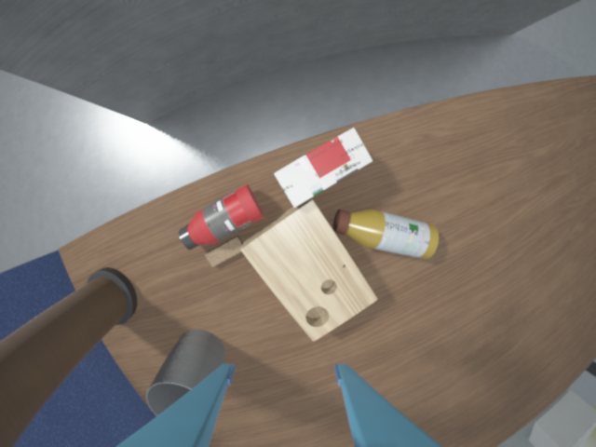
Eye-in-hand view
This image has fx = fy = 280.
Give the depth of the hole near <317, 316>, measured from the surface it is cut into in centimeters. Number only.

2.4

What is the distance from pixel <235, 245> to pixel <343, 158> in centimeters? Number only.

17.4

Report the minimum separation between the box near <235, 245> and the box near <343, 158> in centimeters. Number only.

8.1

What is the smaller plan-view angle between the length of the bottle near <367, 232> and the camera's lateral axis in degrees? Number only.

13

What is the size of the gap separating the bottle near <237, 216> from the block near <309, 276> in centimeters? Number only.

1.2

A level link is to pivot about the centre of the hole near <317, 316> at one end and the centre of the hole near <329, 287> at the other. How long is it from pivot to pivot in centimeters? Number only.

4.2

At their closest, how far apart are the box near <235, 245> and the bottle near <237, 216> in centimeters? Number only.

1.0

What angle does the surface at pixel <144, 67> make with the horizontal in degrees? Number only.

90

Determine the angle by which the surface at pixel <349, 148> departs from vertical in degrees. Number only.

90

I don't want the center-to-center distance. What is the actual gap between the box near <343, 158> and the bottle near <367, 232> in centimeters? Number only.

3.5

